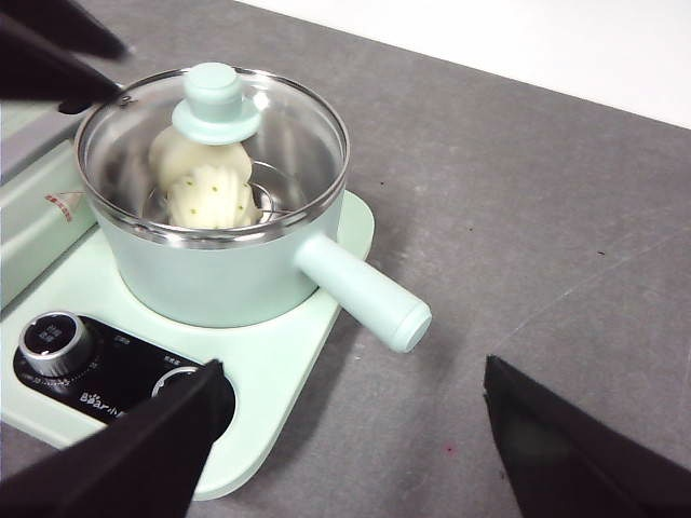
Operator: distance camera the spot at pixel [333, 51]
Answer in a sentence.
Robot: In this image, the depth of the spot at pixel [333, 51] is roughly 67.0 centimetres.
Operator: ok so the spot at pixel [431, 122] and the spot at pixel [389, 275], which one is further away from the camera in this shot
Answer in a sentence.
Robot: Depth comparison of the spot at pixel [431, 122] and the spot at pixel [389, 275]: the farther is the spot at pixel [431, 122].
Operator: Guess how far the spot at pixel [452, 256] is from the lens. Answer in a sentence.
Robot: From the lens, the spot at pixel [452, 256] is about 44.8 centimetres away.
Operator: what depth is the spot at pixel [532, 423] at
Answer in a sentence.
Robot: The camera sees the spot at pixel [532, 423] at a depth of 9.4 centimetres.
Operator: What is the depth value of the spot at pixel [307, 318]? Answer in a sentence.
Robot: The camera's distance to the spot at pixel [307, 318] comes out to 32.2 centimetres.
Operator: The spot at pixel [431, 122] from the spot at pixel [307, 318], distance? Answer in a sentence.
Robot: Taking depth into account, the spot at pixel [431, 122] and the spot at pixel [307, 318] are 35.5 centimetres apart.
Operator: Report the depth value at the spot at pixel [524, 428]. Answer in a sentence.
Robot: The photo places the spot at pixel [524, 428] at a depth of 9.8 centimetres.
